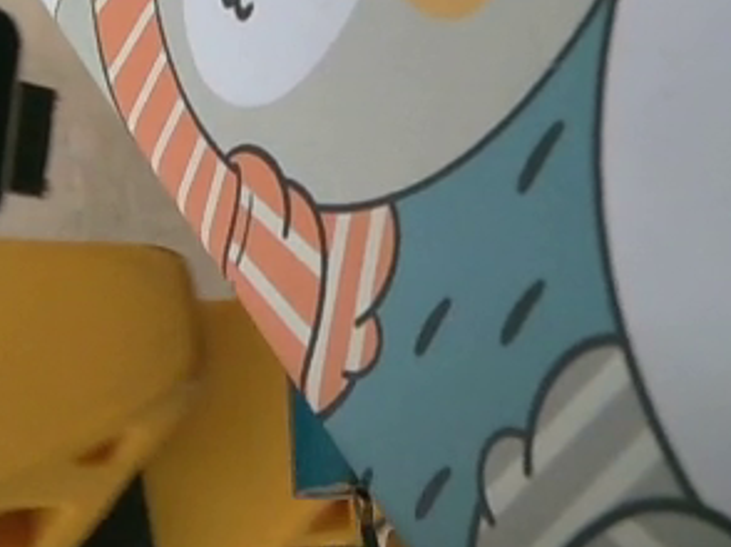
1. i need the depth for point column 294, row 458
Use inches. Round it. Leave out the unit.
4
2. Estimate the distance from the camera to point column 115, row 448. Use inches. Round it. Leave out the unit.
4
3. Distance, point column 302, row 282 to point column 123, row 451, in inches? Round it. Leave out the unit.
2
4. Tell me the distance between point column 284, row 50 and point column 115, row 448. Use inches. Round it. Leave out the unit.
2
5. Compute the depth of point column 123, row 451 in camera coordinates. Use inches. Round it. Leave out the unit.
4
